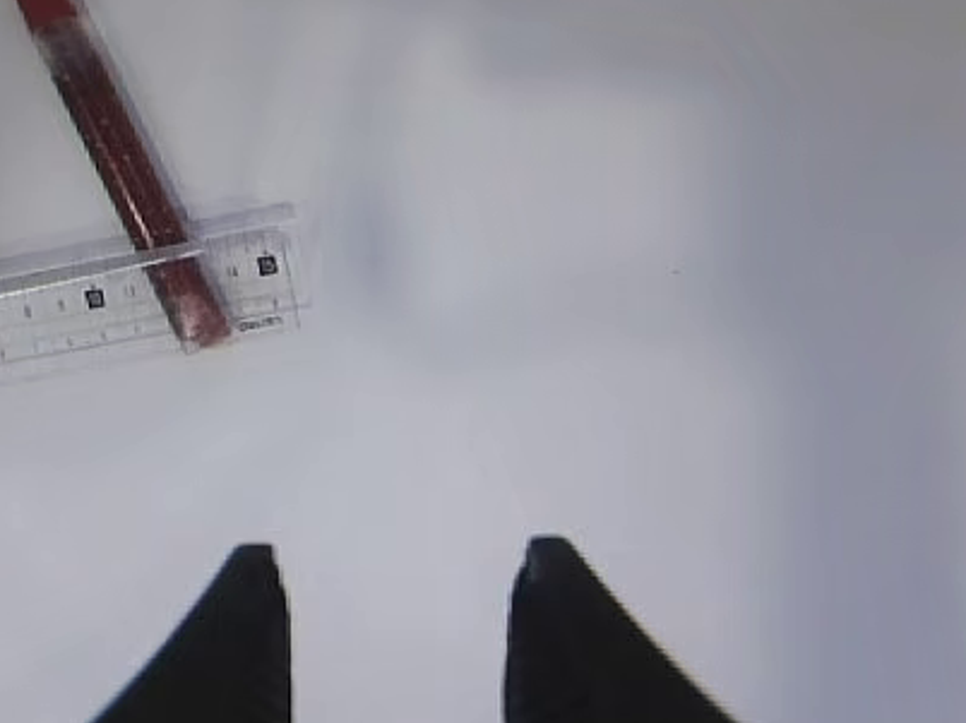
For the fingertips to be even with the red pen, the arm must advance 23.1cm.
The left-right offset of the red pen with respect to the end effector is 8.4cm to the left.
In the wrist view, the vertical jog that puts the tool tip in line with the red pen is 0.9cm up.
